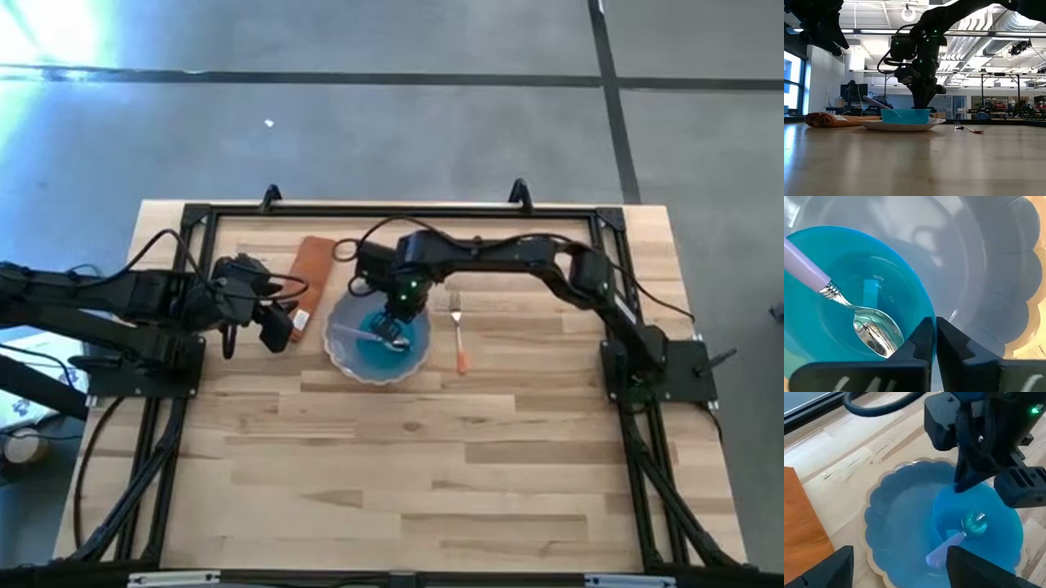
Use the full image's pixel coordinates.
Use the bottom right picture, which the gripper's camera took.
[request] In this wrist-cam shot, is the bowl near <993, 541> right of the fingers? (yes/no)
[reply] yes
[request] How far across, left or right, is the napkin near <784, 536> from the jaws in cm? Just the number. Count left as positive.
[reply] 12.6
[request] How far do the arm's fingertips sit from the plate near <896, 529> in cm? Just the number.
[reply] 21.7
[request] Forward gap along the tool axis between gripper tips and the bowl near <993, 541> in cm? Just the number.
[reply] 19.2
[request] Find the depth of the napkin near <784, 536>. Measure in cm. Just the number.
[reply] 28.2
